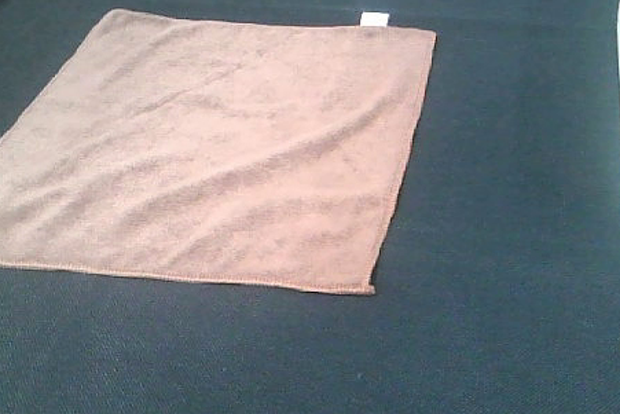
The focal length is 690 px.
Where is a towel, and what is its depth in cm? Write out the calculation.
Position in the image: (191, 150)
Opposite edges: (8, 131), (405, 163)
Span in pixels = √((405 − 8)² + (163 − 131)²) = 398 px
True span ≈ 32.5 cm
Depth = focal length × true span ÷ span in pixels = 690 × 32.5 ÷ 398 = 56.3 cm
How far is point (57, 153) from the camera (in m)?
0.547
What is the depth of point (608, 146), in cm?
54.1
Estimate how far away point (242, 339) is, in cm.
43.4
